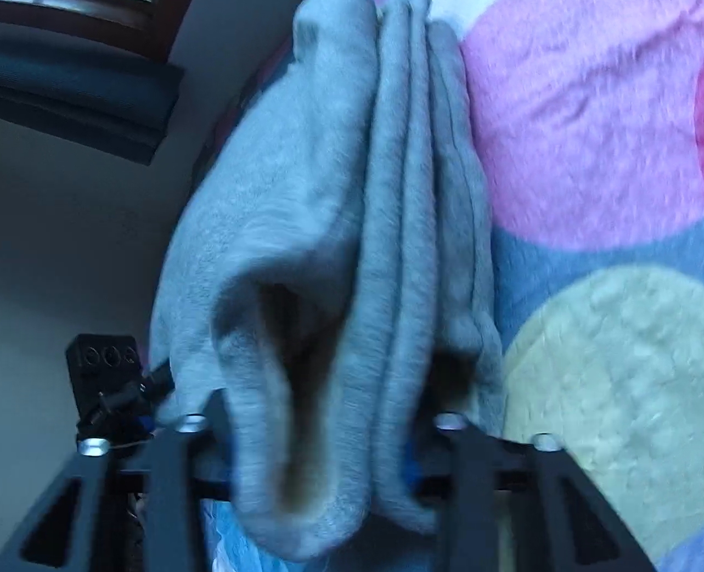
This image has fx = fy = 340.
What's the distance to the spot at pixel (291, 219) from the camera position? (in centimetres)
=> 8.3
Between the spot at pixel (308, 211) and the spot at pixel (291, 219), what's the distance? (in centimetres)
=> 0.5
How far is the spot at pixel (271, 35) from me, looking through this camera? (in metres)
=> 0.522
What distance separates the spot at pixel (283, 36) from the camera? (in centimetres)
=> 52.6
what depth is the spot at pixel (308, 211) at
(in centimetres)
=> 8.5
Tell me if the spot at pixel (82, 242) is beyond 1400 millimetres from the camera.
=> no
